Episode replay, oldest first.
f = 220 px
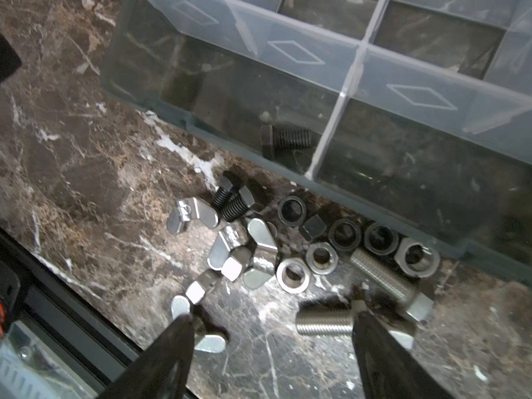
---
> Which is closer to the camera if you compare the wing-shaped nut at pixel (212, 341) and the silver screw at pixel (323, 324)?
the silver screw
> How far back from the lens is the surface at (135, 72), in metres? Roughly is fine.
~0.16 m
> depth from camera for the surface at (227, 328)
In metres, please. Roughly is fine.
~0.18 m
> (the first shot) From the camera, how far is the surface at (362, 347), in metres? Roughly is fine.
~0.09 m
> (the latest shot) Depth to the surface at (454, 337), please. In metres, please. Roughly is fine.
~0.14 m
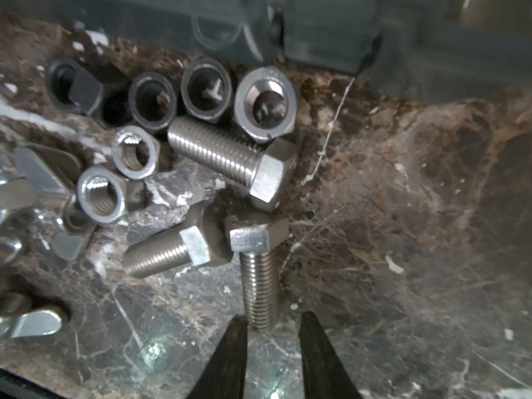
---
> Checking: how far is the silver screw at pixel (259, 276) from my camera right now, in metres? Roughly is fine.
~0.09 m
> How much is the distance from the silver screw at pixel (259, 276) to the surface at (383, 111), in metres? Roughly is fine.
~0.08 m
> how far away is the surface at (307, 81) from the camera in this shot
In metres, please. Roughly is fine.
~0.09 m
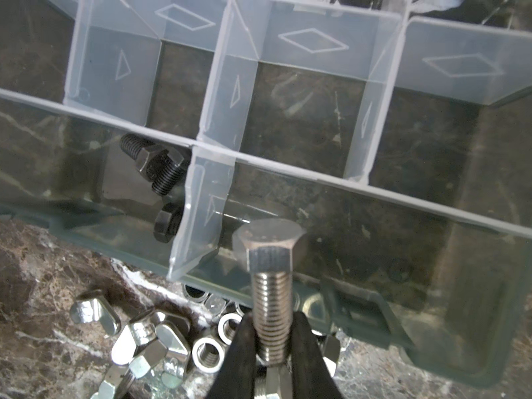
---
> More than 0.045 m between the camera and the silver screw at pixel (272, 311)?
yes
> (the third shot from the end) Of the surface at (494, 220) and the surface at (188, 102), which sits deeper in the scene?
the surface at (188, 102)
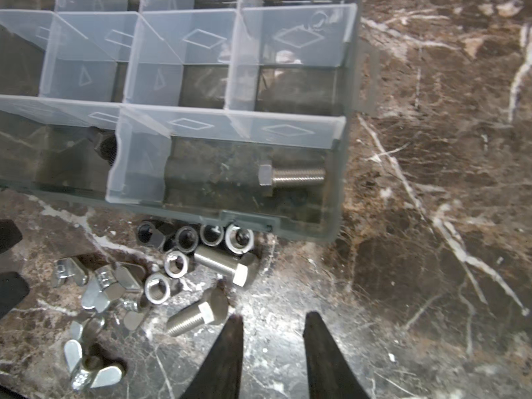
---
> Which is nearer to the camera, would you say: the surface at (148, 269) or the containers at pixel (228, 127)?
the containers at pixel (228, 127)
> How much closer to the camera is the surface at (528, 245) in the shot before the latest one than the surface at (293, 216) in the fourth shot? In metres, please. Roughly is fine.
0.09 m
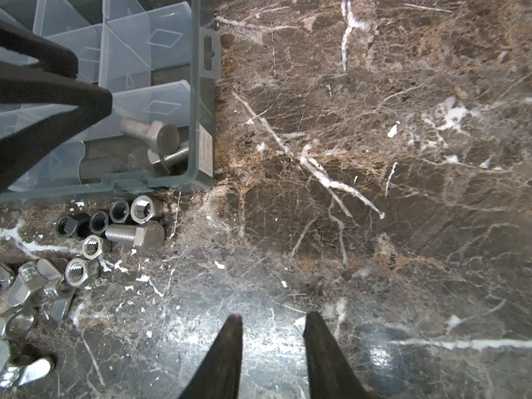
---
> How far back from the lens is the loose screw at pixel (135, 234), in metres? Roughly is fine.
~0.19 m
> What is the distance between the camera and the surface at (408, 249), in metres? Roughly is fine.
~0.17 m
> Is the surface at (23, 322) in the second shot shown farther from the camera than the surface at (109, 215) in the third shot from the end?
no
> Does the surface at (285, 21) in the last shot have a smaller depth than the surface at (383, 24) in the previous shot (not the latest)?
no
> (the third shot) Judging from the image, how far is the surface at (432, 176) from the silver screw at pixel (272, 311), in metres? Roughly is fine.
~0.13 m
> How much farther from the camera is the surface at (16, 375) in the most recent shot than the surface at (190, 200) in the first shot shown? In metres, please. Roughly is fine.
0.03 m
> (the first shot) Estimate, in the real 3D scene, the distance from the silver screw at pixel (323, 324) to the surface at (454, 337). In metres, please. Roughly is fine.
~0.09 m
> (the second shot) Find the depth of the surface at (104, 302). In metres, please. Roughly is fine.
~0.13 m
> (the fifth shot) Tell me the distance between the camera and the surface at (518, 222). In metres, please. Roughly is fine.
~0.15 m
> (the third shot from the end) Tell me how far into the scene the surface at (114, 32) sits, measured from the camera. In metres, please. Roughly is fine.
~0.13 m
